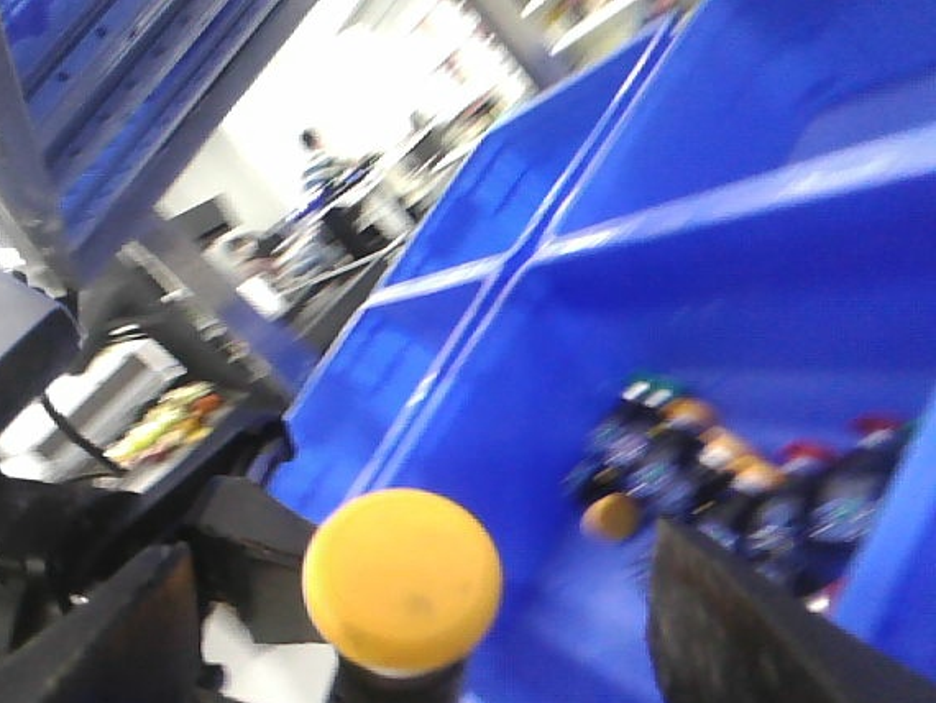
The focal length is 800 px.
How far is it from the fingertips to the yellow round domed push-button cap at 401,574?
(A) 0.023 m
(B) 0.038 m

B

